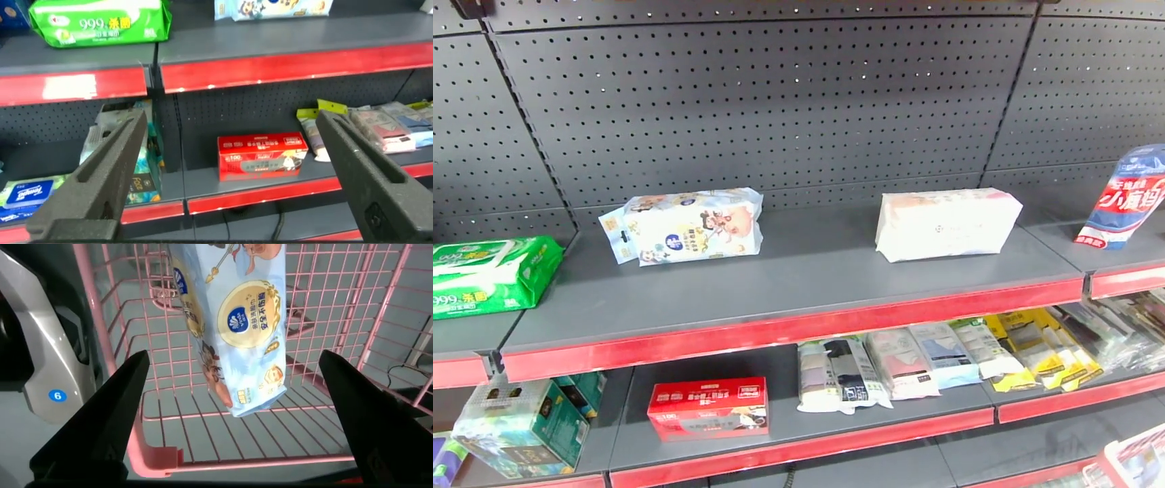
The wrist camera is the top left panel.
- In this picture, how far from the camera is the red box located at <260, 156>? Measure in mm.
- around 590 millimetres
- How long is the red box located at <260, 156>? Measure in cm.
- around 23.6 centimetres
